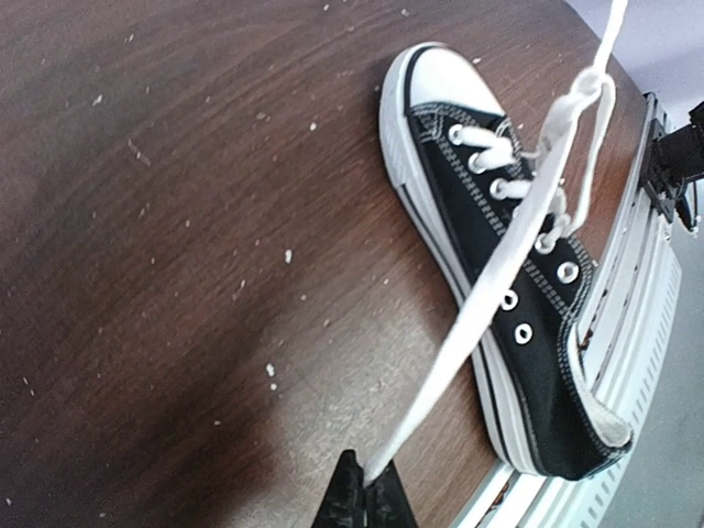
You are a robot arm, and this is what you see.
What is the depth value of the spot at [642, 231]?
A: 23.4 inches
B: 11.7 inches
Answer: B: 11.7 inches
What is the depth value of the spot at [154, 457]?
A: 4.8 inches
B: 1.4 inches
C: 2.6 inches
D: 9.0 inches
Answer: A: 4.8 inches
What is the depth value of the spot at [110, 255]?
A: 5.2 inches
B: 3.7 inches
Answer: A: 5.2 inches
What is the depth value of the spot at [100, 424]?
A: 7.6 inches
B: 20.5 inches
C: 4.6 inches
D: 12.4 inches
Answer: C: 4.6 inches
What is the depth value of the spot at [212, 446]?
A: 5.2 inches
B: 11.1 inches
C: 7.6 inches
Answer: A: 5.2 inches
